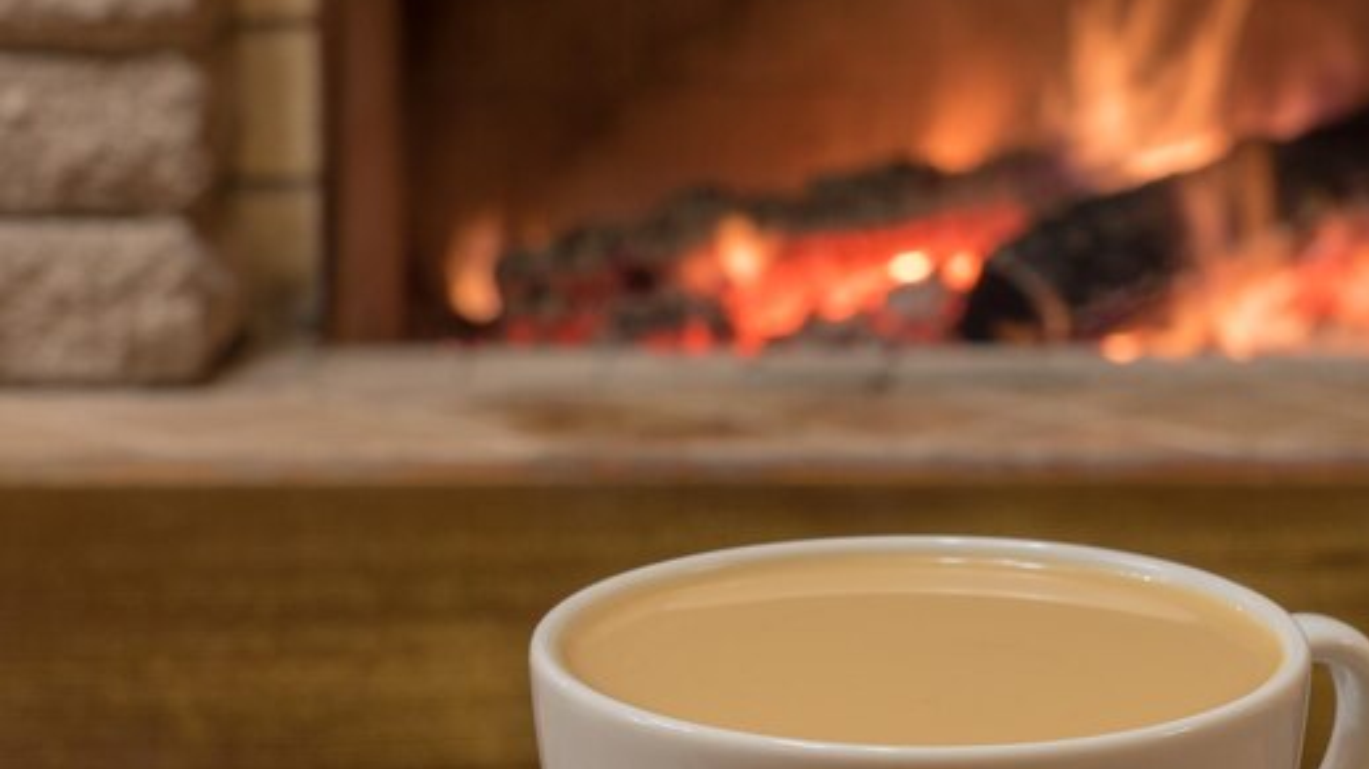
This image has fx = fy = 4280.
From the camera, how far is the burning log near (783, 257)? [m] 1.77
